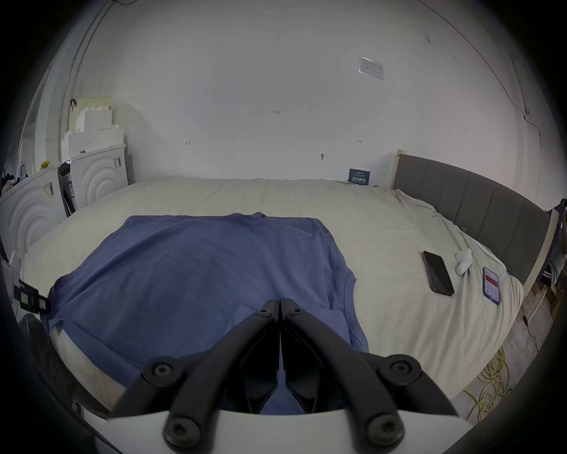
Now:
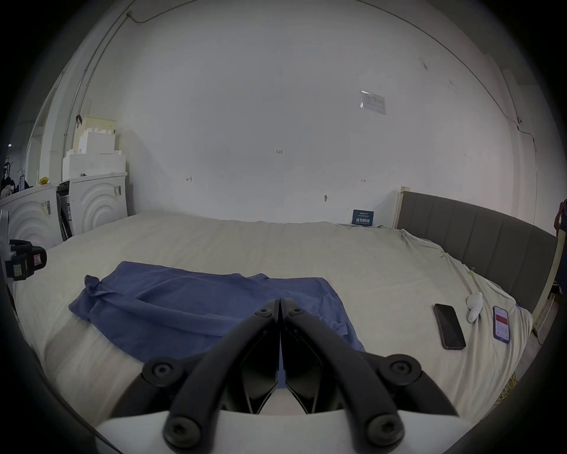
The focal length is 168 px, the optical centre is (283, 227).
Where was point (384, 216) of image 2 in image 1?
[380, 177]
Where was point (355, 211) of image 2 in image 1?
[352, 170]
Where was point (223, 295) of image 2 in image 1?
[225, 230]
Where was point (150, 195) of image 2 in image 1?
[150, 162]
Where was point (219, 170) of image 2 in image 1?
[217, 131]
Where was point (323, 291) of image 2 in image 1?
[315, 227]
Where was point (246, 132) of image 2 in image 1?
[243, 95]
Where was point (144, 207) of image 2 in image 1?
[144, 175]
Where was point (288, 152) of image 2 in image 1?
[284, 113]
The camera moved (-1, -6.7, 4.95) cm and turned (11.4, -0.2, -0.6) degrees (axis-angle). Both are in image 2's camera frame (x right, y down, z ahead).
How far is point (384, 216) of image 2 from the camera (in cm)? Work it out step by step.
Match in image 1: (380, 177)
Lens distortion: too large to triangulate
Depth ≈ 116.8 cm
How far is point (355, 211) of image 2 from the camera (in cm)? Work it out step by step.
Match in image 1: (352, 170)
Lens distortion: too large to triangulate
Depth ≈ 115.4 cm
